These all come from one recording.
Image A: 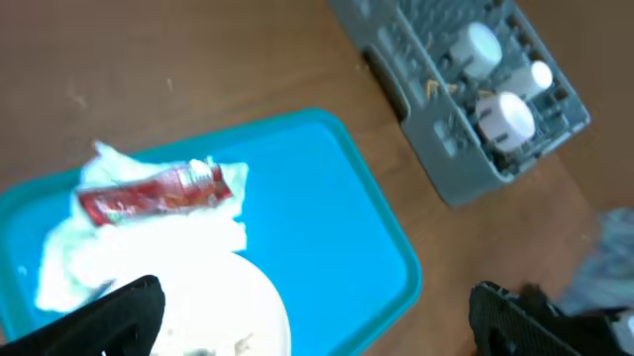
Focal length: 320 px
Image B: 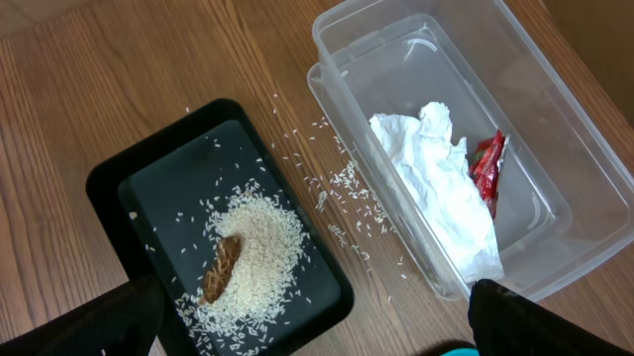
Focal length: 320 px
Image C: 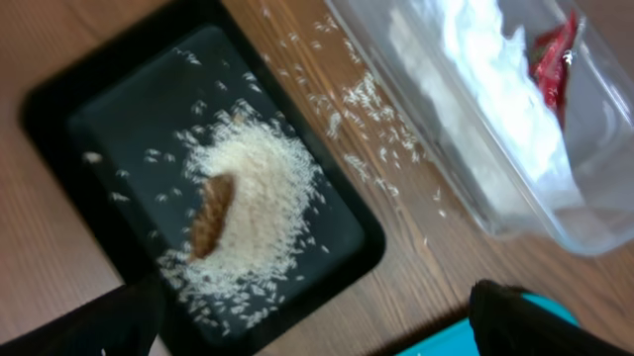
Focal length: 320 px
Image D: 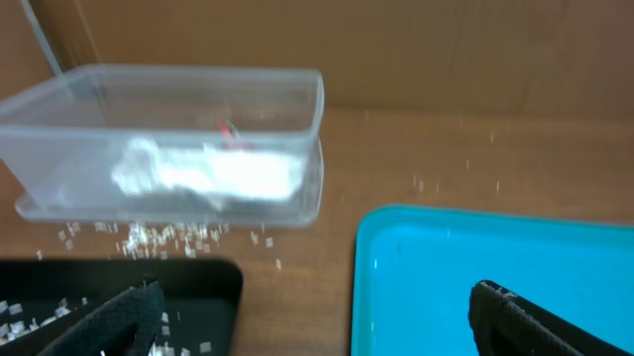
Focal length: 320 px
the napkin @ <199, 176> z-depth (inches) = 12.1
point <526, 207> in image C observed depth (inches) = 7.9
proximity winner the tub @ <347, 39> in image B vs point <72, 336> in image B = point <72, 336> in image B
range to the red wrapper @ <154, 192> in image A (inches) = 12.3
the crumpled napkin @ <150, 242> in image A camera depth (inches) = 11.7
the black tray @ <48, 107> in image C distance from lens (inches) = 10.5
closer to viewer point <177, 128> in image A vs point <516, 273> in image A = point <177, 128> in image A
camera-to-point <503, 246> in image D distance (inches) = 12.4
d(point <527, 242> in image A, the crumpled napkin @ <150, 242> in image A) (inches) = 26.1
